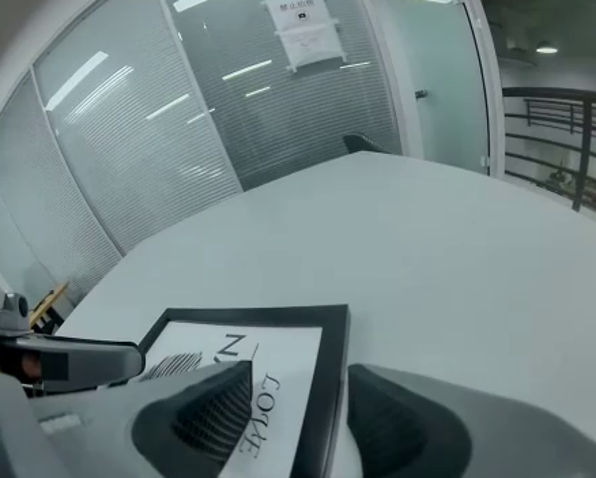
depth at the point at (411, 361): 10.8 cm.
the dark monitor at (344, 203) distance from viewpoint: Dark monitor not found.
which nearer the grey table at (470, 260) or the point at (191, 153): The grey table at (470, 260).
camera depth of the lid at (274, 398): Not in the image.
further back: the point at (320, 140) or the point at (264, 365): The point at (320, 140).
